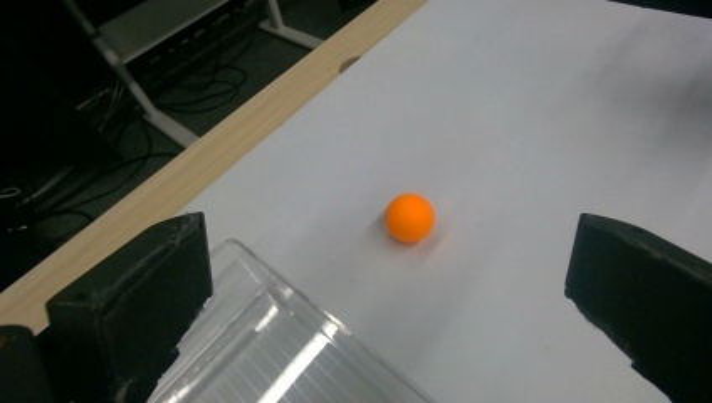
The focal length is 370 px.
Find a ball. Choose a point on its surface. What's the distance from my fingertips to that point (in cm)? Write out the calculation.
Where the fingertips would meet: pixel (387, 225), depth: about 11.4 cm
Ball: pixel (410, 219), depth: about 28.8 cm
Forward = object depth - fingertip depth = 28.8 - 11.4 = 17.4 cm
Right of the fingertips: about 3.3 cm
Down from the fingertips: about 0.6 cm
Straight-line distance = sqrt(forward^2 + right^2 + down^2) = sqrt(17.4^2 + 3.3^2 + 0.6^2) = 17.7 cm
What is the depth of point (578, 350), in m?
0.250
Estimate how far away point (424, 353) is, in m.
0.262
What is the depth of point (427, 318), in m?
0.276
